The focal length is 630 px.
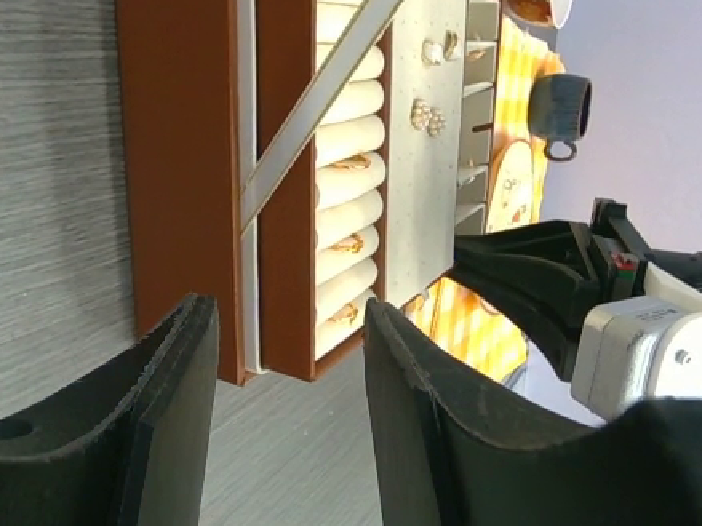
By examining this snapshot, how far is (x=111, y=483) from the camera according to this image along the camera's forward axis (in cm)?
6.3

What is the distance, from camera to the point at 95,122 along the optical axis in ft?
0.760

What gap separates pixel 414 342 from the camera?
11.0 centimetres

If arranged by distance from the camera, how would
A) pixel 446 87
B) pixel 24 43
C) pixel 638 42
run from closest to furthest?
pixel 24 43
pixel 446 87
pixel 638 42

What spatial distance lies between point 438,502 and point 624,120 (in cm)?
92.7

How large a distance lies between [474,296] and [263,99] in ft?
1.728

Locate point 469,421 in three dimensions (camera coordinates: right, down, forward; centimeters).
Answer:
(1.4, 1.8, 7.6)

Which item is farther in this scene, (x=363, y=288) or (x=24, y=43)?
(x=363, y=288)

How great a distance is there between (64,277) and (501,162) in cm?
50.4

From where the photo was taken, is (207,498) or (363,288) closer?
(363,288)

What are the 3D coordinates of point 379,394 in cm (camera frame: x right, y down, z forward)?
(0.5, 2.4, 11.9)

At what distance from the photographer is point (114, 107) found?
0.781 feet

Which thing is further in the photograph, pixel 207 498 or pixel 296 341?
pixel 207 498

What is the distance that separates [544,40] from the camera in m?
0.812

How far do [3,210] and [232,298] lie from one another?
8.7cm

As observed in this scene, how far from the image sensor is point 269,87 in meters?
0.216

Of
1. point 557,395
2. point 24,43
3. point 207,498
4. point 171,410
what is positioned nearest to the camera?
point 171,410

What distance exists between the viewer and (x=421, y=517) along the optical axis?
8.3 cm

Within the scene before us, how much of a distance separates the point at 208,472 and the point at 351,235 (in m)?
0.169

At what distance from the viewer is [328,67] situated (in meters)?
0.192

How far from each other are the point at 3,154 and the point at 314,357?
0.134 metres

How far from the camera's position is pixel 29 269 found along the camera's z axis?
0.219m

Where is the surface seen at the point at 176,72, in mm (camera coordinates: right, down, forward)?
(-63, -69, 219)
